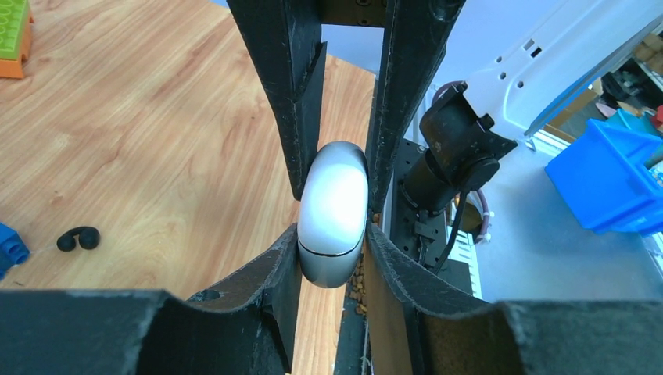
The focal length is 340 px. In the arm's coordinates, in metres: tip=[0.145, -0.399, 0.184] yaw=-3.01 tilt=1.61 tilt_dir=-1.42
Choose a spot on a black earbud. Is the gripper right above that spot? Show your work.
Black earbud: at (88, 234)
Spot straight below the gripper: (334, 230)
Error right in the picture ~ -0.148 m
Error up in the picture ~ 0.059 m
Picture right, in the arm's axes = (cos(yaw), sin(yaw)) = (cos(-3.01), sin(-3.01)) = (-0.991, -0.131)
Picture up, in the arm's axes = (-sin(yaw), cos(yaw)) = (0.131, -0.991)
Move = error right * picture right + error up * picture up = -0.148 * (-0.991, -0.131) + 0.059 * (0.131, -0.991) = (0.154, -0.039) m
Goal = tip + move = (0.145, -0.399) + (0.154, -0.039) = (0.299, -0.438) m
Distance to move = sqrt(0.154**2 + (-0.039)**2) = 0.159 m
Lined up (within 0.02 m)? 0.159 >= 0.02, so no
